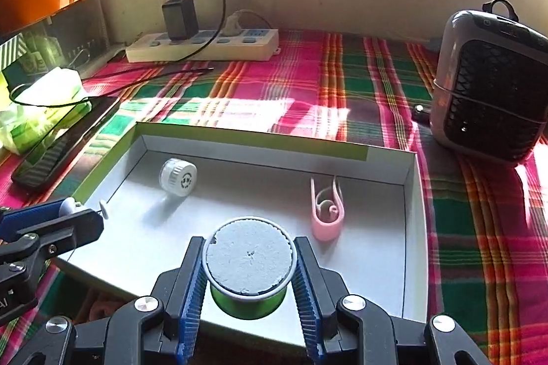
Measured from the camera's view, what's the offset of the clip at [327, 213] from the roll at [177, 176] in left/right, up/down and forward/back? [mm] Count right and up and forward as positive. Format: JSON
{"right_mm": 106, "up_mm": -24, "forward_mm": -24}
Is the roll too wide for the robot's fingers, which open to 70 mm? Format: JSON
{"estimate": false}
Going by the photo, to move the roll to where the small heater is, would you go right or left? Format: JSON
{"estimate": "right"}
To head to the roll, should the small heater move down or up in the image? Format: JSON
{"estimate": "down"}
